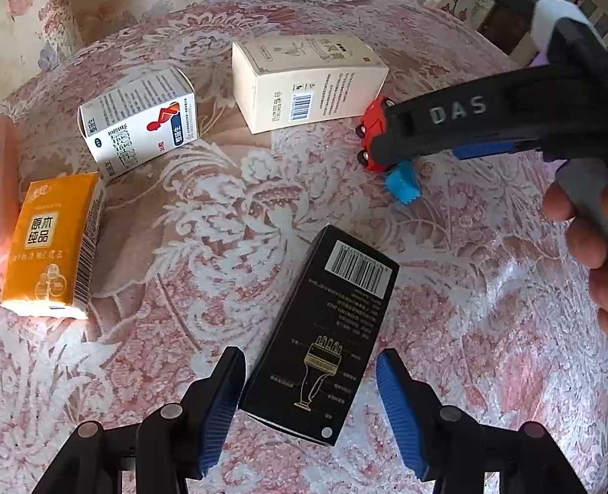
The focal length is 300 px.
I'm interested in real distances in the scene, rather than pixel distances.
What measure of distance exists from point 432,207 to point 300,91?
11.7cm

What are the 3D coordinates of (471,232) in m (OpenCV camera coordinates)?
(0.117, -0.013, 0.189)

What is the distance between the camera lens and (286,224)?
0.552 ft

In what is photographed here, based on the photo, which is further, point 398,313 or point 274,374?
point 398,313

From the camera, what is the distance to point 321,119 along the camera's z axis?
0.207m

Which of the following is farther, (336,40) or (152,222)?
(336,40)

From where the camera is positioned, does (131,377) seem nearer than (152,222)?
Yes

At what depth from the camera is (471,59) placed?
14.28 inches

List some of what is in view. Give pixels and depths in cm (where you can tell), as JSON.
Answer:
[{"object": "cream box", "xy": [308, 82], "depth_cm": 17.1}, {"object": "orange tissue pack", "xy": [50, 242]}, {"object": "black box", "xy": [324, 324], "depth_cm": 11.0}, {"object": "toy truck", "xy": [372, 130]}]

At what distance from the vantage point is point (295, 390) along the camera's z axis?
0.321 feet

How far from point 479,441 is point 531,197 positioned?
265mm

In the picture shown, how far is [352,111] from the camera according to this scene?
21.1 centimetres

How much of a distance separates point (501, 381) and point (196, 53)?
0.358 m

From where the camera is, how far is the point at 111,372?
116mm

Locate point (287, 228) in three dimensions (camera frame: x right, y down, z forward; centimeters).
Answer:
(-0.9, -1.0, 16.7)

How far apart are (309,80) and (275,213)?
8.9cm

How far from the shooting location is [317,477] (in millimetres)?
114

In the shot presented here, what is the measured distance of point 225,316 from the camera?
0.141 metres
